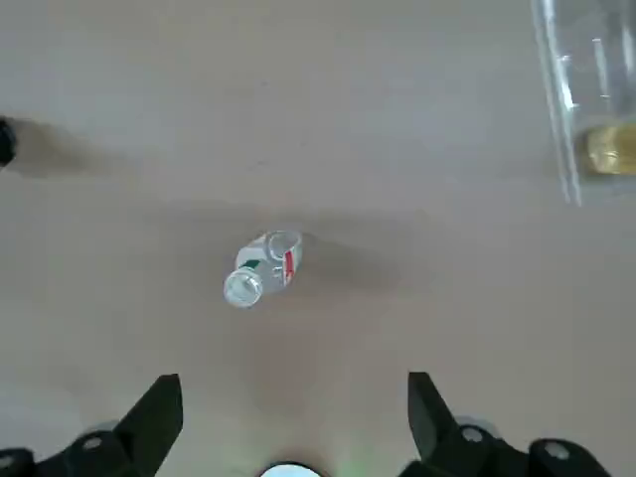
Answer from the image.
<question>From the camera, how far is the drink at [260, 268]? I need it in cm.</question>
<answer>45</answer>
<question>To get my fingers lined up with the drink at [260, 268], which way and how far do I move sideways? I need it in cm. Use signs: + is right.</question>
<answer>-6</answer>
